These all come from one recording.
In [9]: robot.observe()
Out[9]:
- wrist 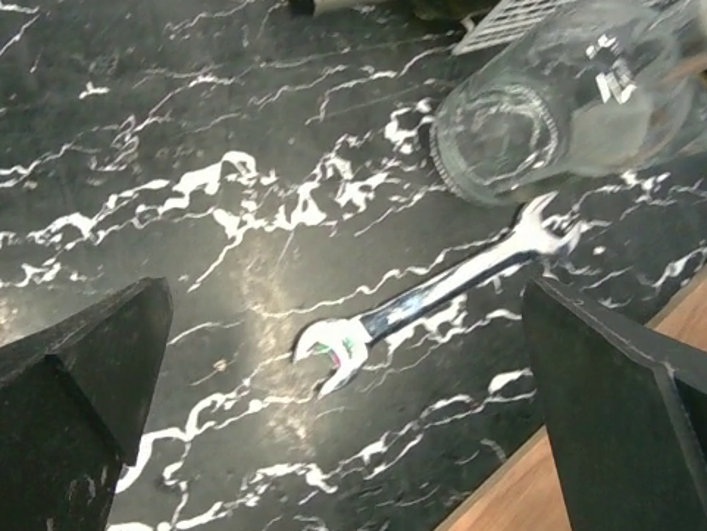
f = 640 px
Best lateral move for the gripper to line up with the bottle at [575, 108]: right.
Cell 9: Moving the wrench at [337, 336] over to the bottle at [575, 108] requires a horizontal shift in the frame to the right.
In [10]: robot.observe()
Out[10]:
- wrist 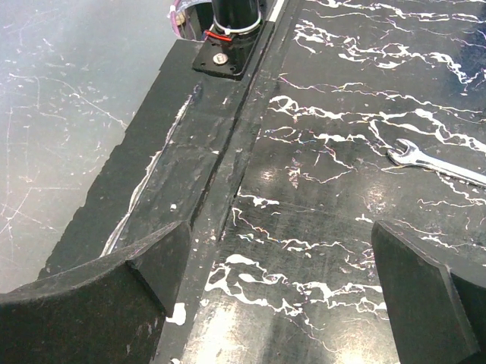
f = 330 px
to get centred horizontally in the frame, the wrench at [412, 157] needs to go left.
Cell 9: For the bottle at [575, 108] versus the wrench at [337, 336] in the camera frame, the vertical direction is up.
